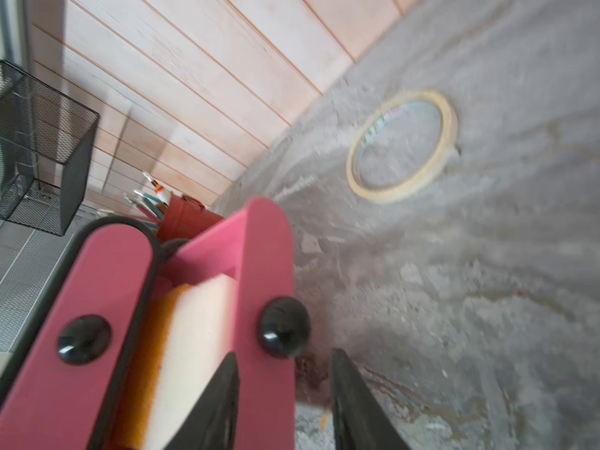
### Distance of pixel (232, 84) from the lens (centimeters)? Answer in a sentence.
It's roughly 41.1 centimetres from the lens.

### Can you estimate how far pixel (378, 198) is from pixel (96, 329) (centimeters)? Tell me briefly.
Approximately 22.7 centimetres.

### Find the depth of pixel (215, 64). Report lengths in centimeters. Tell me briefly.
Approximately 38.6 centimetres.

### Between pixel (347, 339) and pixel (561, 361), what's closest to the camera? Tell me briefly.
Pixel (561, 361), by the look of it.

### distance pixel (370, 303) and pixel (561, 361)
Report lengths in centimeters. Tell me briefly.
Somewhere around 9.5 centimetres.

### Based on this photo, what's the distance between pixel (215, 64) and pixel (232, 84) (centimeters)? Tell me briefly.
Roughly 3.6 centimetres in a straight line.

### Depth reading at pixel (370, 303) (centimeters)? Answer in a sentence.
It's roughly 18.6 centimetres from the lens.

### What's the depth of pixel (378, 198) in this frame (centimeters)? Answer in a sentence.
It's about 20.4 centimetres away.

